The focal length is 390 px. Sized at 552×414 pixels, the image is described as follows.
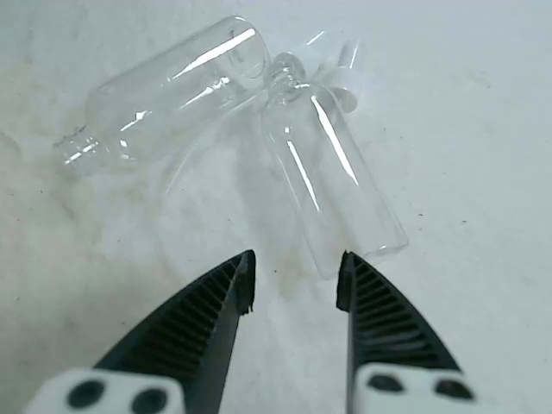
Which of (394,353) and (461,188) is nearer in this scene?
(394,353)

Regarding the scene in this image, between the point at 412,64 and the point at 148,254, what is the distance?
21.7cm

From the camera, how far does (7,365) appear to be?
15.1 cm

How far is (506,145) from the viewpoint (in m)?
0.256

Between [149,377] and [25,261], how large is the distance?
12.9cm

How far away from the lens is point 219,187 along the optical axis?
7.95 inches

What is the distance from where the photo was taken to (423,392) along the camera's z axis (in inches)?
2.79

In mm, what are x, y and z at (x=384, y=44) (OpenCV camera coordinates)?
(70, -116, 277)

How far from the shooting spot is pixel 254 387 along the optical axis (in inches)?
6.45

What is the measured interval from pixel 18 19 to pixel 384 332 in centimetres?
26.9

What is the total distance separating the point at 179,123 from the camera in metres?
0.215

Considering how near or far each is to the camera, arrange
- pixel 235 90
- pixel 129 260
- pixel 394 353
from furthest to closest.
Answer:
pixel 235 90 > pixel 129 260 > pixel 394 353

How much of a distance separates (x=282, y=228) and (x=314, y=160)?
4.7 centimetres

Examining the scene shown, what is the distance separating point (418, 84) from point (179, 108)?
0.525 feet

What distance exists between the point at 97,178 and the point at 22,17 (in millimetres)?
125

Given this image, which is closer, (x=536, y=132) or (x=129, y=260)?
(x=129, y=260)

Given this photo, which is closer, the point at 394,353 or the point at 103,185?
the point at 394,353

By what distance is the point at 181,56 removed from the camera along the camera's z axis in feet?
0.780

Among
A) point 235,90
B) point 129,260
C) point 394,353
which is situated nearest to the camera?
point 394,353

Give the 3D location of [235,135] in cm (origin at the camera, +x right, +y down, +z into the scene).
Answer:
(-2.8, -4.0, 21.8)

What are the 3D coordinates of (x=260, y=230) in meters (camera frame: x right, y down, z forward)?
(-0.013, 0.012, 0.196)

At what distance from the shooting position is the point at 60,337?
0.520ft

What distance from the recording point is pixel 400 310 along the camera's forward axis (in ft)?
0.331
